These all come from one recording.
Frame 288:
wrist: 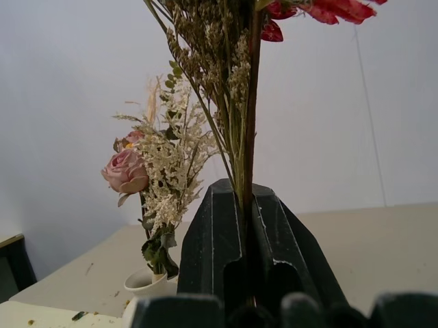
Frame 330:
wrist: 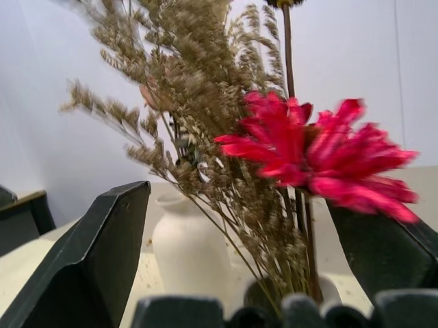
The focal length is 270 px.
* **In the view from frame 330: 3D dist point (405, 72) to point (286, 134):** 579 mm
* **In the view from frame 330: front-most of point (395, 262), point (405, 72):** point (395, 262)
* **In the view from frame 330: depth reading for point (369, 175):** 79 mm
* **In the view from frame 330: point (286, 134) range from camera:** 95 mm
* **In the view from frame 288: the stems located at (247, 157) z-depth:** 77 mm
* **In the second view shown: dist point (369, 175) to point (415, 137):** 603 mm
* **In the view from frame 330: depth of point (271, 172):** 89 mm
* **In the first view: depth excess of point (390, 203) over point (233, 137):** 501 mm
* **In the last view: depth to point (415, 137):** 555 mm
